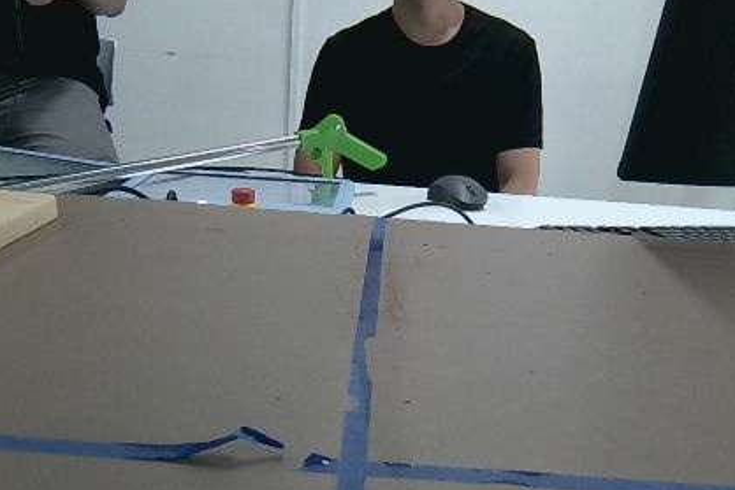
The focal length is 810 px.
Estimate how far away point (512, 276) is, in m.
0.542
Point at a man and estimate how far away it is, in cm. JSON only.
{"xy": [435, 79], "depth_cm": 159.1}
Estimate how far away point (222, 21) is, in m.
2.380
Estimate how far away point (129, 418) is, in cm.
31.9
